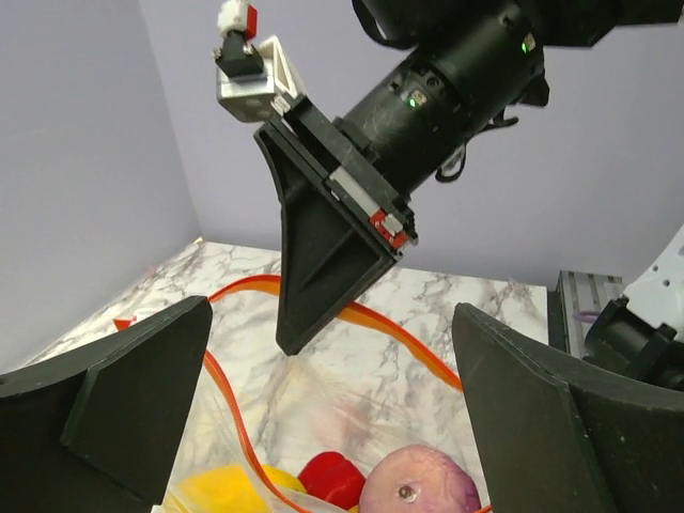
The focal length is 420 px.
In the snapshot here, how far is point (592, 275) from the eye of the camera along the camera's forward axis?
0.699 meters

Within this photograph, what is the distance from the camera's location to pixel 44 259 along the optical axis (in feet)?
2.069

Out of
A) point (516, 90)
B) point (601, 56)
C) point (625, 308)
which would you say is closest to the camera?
point (516, 90)

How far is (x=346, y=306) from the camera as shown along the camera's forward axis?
0.729 ft

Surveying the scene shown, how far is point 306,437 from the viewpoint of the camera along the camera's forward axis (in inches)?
18.39

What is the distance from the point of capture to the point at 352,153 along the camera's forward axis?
200mm

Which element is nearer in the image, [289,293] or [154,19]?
[289,293]

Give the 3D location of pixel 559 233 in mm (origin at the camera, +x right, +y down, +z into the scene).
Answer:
(352, -46, 681)

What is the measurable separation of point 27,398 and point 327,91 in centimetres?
70.7

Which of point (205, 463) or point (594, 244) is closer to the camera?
point (205, 463)

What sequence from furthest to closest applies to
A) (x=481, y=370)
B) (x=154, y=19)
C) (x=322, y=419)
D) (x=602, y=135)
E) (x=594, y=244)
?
1. (x=154, y=19)
2. (x=594, y=244)
3. (x=602, y=135)
4. (x=322, y=419)
5. (x=481, y=370)

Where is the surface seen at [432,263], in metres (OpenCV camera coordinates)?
(0.165, 0.003, 0.790)

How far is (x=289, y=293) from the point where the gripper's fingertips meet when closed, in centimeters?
8.5

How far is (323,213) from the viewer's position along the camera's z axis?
0.225 metres

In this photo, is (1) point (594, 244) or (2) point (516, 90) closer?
(2) point (516, 90)

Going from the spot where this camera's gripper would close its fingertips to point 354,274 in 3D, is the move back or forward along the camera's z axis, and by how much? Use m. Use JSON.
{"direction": "forward", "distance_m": 0.071}

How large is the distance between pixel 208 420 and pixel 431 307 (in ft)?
1.185

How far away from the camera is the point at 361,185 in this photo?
19.9 centimetres

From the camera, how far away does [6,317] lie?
0.592m

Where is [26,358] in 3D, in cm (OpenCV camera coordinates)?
(-47.9, 14.6, 62.2)

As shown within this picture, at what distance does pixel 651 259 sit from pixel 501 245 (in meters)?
0.223

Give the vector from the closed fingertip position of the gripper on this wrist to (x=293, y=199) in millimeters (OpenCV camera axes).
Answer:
(-21, -52, 73)

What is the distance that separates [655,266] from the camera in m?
0.371

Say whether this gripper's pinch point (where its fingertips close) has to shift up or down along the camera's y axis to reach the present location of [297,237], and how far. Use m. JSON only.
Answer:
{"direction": "up", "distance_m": 0.032}

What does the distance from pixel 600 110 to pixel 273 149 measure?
55.4 cm

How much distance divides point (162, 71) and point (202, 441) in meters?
0.672

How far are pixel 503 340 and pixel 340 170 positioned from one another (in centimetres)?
12.4
